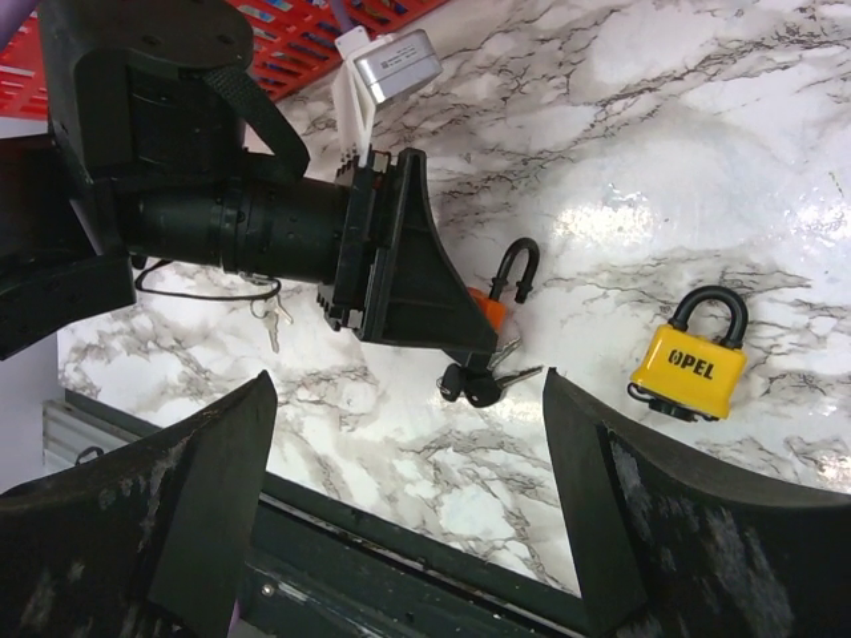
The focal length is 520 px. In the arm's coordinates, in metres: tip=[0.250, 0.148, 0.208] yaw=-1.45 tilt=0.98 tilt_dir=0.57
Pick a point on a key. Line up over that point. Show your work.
Key: pixel (483, 391)
Spot straight below the gripper: (598, 346)
Error right in the image ≈ -0.072 m
Error up in the image ≈ -0.031 m
Image right, in the arm's axes = (cos(yaw), sin(yaw)) = (cos(-1.45), sin(-1.45)) = (0.121, -0.993)
Image up, in the arm's axes = (-sin(yaw), cos(yaw)) = (0.993, 0.121)
Move = error right × image right + error up × image up = -0.072 × (0.121, -0.993) + (-0.031) × (0.993, 0.121) = (-0.039, 0.068) m
Goal = tip + move = (0.250, 0.148) + (-0.039, 0.068) = (0.211, 0.216) m
Distance to move = √((-0.039)² + 0.068²) = 0.078 m
Already lined up (within 0.02 m)? 0.078 ≥ 0.02, so no
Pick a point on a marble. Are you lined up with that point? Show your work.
Marble: pixel (662, 140)
Spot straight below the gripper: (598, 346)
Error right in the image ≈ 0.037 m
Error up in the image ≈ 0.115 m
Image right, in the arm's axes = (cos(yaw), sin(yaw)) = (cos(-1.45), sin(-1.45)) = (0.121, -0.993)
Image up, in the arm's axes = (-sin(yaw), cos(yaw)) = (0.993, 0.121)
Move = error right × image right + error up × image up = 0.037 × (0.121, -0.993) + 0.115 × (0.993, 0.121) = (0.119, -0.023) m
Goal = tip + move = (0.250, 0.148) + (0.119, -0.023) = (0.369, 0.125) m
Distance to move = √(0.119² + (-0.023)²) = 0.121 m
Lined up (within 0.02 m)? 0.121 ≥ 0.02, so no
